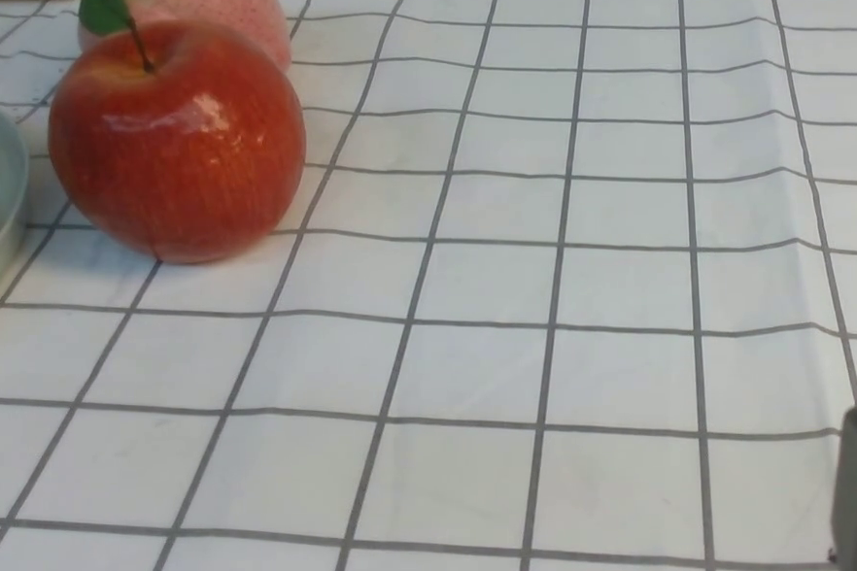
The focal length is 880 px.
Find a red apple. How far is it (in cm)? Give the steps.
Pixel: (175, 121)
Opposite edges: (112, 237), (245, 38)
Span in pixels = √((245 - 112)² + (237 - 38)²) = 239 px
Actual span ≈ 7.9 cm
Depth = focal length × actual span / span in pixels = 880 × 7.9 / 239 = 29.1 cm
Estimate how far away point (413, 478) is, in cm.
24.9
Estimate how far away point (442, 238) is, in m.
0.321
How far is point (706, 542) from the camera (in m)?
0.233
